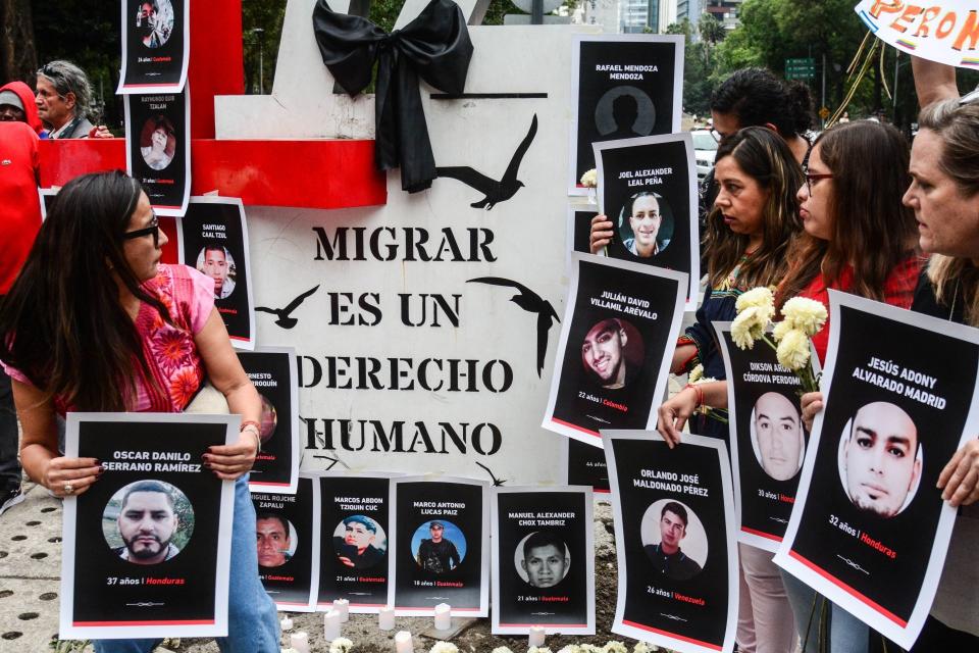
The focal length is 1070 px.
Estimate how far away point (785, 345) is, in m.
2.408
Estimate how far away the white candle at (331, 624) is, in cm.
404.7
